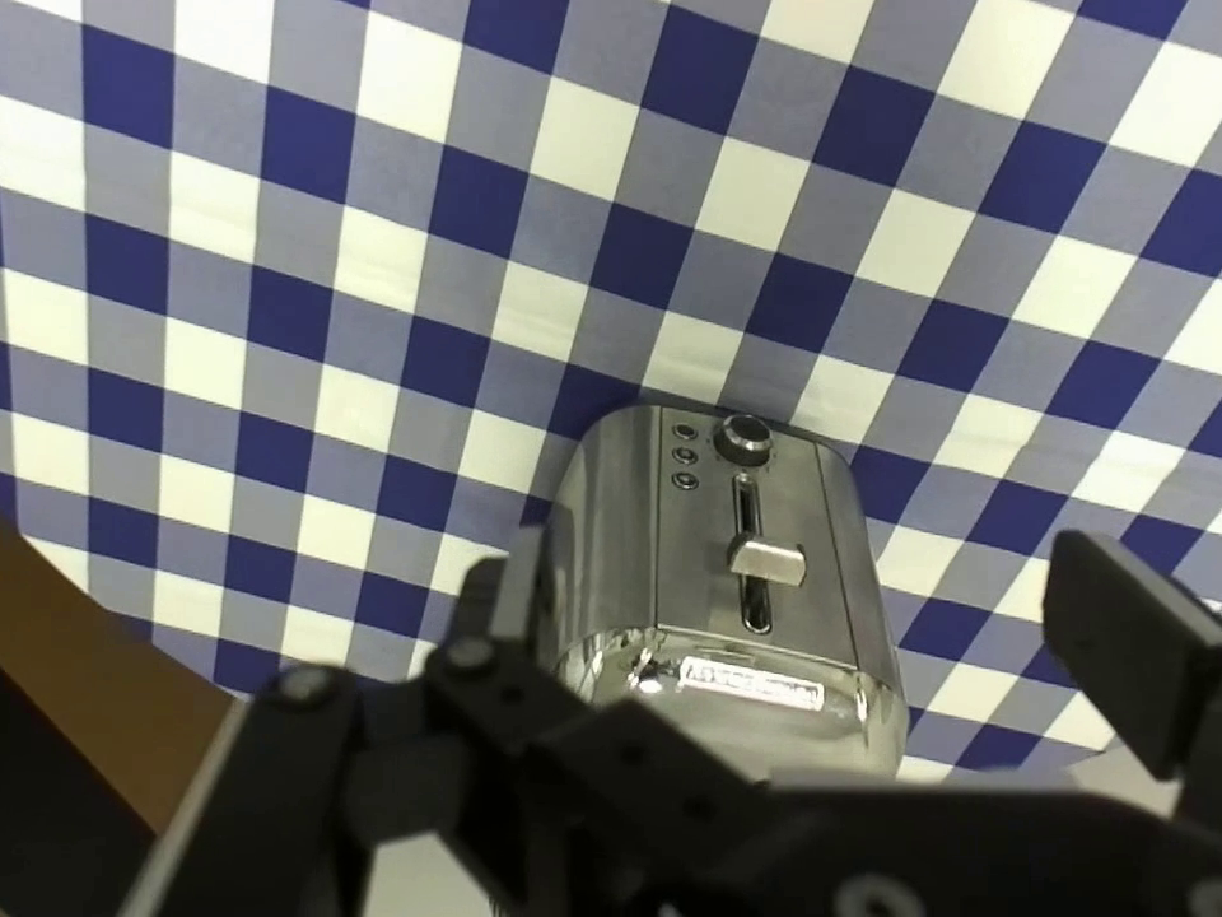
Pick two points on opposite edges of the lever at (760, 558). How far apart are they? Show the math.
Actual span ≈ 3.2 cm
Opposite edges: (728, 551), (805, 568)
Span in the image = √((805 − 728)² + (568 − 551)²) = 79 px
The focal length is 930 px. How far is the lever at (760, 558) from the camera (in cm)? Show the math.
Distance = focal length × actual span / span in the image = 930 × 3.2 / 79 = 37.7 cm
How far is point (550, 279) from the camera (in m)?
0.457
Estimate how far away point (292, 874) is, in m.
0.081
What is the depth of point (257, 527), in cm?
54.6
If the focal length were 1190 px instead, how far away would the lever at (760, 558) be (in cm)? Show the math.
Distance = focal length × actual span / span in the image = 1190 × 3.2 / 79 = 48.2 cm
